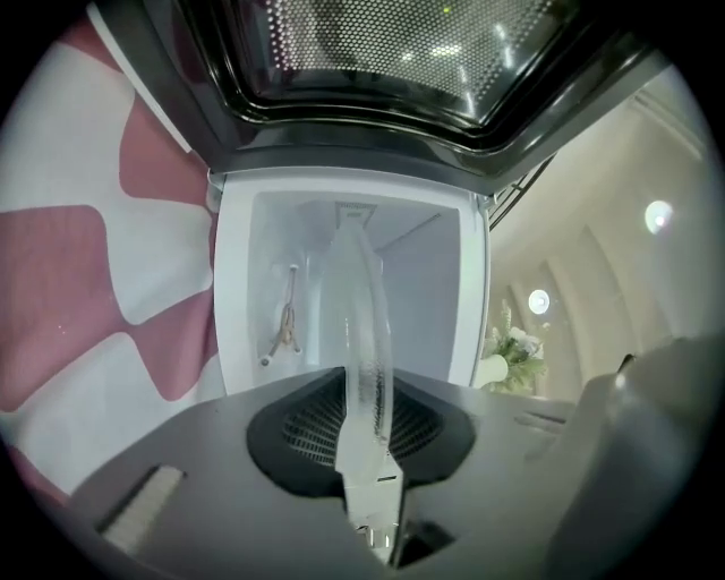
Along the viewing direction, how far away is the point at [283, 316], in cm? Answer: approx. 23.3 cm
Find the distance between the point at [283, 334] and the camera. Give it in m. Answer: approx. 0.230 m
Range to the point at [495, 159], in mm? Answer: approx. 79 mm
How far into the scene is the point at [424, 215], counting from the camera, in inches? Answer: approx. 6.3 in
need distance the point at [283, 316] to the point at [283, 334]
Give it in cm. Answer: approx. 2.6 cm
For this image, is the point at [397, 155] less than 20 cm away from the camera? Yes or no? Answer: yes
